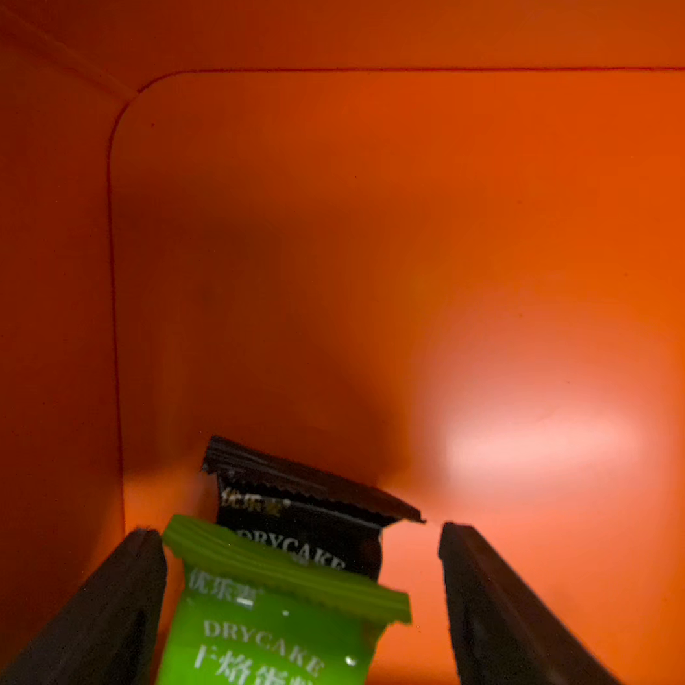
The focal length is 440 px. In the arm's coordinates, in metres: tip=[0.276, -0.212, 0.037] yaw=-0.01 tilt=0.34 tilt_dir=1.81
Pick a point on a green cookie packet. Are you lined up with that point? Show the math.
Green cookie packet: pixel (270, 635)
Where the gripper would land: (291, 543)
Gap right in the picture ≈ -0.003 m
Gap up in the picture ≈ -0.010 m
Picture right, in the arm's axes = (cos(yaw), sin(yaw)) = (cos(-0.01), sin(-0.01)) = (1.000, -0.010)
Picture up, in the arm's axes = (-sin(yaw), cos(yaw)) = (0.010, 1.000)
Move = gap right × picture right + gap up × picture up = -0.003 × (1.000, -0.010) + (-0.010) × (0.010, 1.000) = (-0.003, -0.010) m
Goal = tip + move = (0.276, -0.212) + (-0.003, -0.010) = (0.273, -0.222) m
Length of the move = √((-0.003)² + (-0.010)²) = 0.010 m
Lined up (within 0.02 m)? 0.010 < 0.02, so yes
